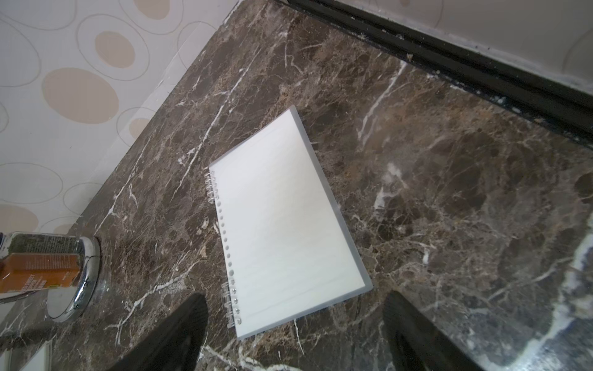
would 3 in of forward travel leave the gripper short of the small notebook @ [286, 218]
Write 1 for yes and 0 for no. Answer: 1
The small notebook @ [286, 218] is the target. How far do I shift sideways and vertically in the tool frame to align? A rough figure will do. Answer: Move the gripper 1 cm to the left and 5 cm down.
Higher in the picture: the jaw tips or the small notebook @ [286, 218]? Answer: The small notebook @ [286, 218] is higher in the picture.
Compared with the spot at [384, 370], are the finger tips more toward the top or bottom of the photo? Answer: The finger tips are closer to the top edge than the spot at [384, 370].
